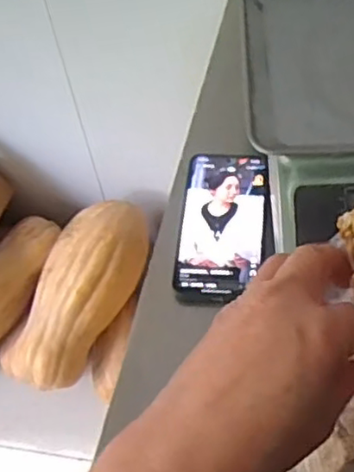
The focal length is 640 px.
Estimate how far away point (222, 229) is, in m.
0.60
